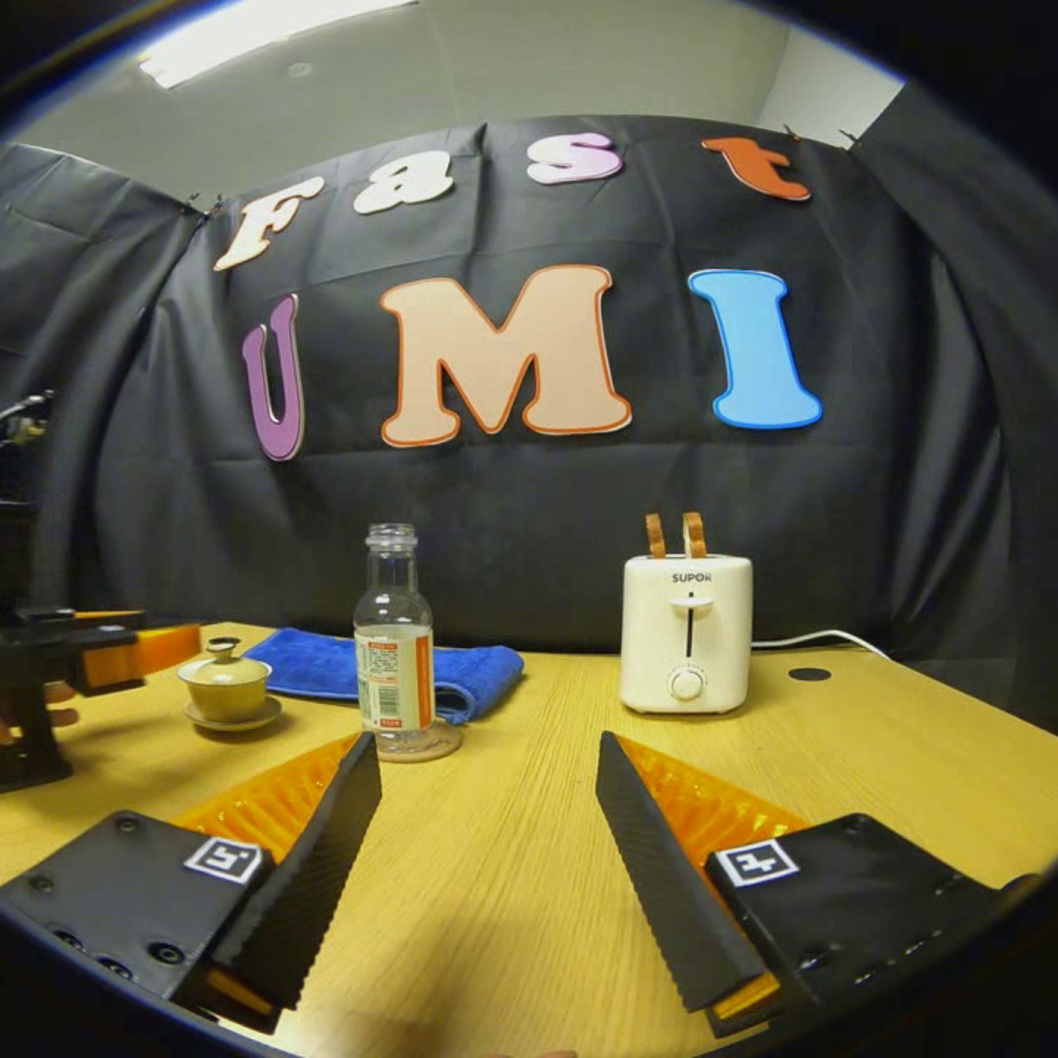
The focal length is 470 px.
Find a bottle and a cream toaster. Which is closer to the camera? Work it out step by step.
Bottle: at (394, 642), depth ~ 34.8 cm
Cream toaster: at (686, 629), depth ~ 40.5 cm
Depths: 34.8 < 40.5
Closer to the camera: bottle
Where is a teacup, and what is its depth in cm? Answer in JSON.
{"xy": [228, 686], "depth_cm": 33.8}
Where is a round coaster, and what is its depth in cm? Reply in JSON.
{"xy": [420, 745], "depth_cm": 35.9}
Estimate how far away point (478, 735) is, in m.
0.405
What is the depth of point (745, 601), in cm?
39.5
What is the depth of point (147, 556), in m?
0.782
